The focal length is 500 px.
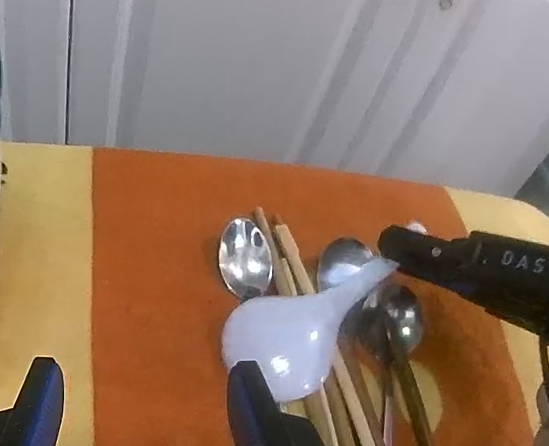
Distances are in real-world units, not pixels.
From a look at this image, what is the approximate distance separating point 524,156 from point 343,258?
0.804m

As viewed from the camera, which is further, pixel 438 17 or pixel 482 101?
pixel 482 101

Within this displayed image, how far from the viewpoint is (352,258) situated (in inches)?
10.97

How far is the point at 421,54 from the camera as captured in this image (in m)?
0.697

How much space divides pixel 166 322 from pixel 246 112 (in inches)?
21.56

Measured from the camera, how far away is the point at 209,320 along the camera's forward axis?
243mm

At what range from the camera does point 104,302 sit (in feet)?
0.751

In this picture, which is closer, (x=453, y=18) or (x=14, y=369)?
(x=14, y=369)

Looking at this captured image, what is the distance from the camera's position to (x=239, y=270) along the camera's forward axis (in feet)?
0.837

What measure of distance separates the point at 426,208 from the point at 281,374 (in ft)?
0.630

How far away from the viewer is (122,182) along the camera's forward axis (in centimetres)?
28.0

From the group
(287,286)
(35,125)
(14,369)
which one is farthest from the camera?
(35,125)

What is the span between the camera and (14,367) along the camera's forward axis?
0.192 m

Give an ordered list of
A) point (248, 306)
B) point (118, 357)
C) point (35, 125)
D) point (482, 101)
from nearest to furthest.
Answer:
point (118, 357) → point (248, 306) → point (35, 125) → point (482, 101)

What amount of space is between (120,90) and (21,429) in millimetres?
649

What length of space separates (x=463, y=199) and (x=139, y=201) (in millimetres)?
253

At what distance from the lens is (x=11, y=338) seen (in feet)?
0.657

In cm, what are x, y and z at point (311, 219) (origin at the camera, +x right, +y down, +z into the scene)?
(2.3, -0.2, 31.1)

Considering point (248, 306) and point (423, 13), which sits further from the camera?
point (423, 13)

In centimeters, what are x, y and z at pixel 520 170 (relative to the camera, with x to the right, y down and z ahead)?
(51.7, -11.2, 94.4)

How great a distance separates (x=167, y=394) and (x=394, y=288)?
5.39 inches

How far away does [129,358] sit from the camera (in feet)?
0.707

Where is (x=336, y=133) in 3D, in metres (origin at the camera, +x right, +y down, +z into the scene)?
(0.104, -0.143, 0.800)
